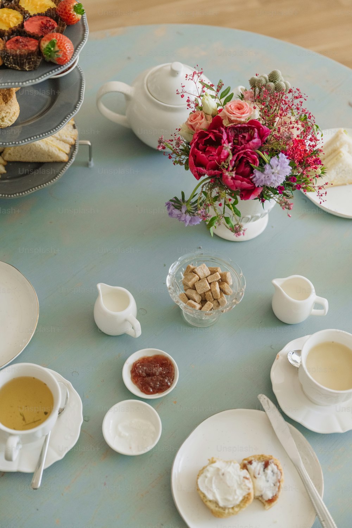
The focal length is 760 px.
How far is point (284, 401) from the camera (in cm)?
110.1
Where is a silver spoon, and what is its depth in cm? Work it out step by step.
Location: (46, 443)
Opposite edges: (32, 488), (65, 385)
Size in pixels = √((65 − 32)² + (488 − 385)²) = 108 px
True size ≈ 14.4 cm
Distance = focal length × true size ÷ size in pixels = 760 × 14.4 ÷ 108 = 101.3 cm
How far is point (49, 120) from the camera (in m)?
1.183
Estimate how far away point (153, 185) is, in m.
1.336
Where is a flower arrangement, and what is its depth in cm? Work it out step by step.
Location: (243, 149)
Opposite edges: (167, 211), (305, 100)
Size in pixels = √((305 − 167)² + (211 − 100)²) = 177 px
True size ≈ 25.6 cm
Distance = focal length × true size ÷ size in pixels = 760 × 25.6 ÷ 177 = 109.9 cm
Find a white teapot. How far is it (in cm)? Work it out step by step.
Location: (152, 101)
Opposite edges: (110, 120), (206, 78)
Size in pixels = √((206 − 110)² + (120 − 78)²) = 105 px
True size ≈ 17.8 cm
Distance = focal length × true size ÷ size in pixels = 760 × 17.8 ÷ 105 = 128.8 cm
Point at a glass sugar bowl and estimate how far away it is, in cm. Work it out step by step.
Location: (209, 262)
Opposite edges: (166, 279), (243, 293)
Size in pixels = √((243 − 166)² + (293 − 279)²) = 78 px
True size ≈ 12.2 cm
Distance = focal length × true size ÷ size in pixels = 760 × 12.2 ÷ 78 = 118.9 cm
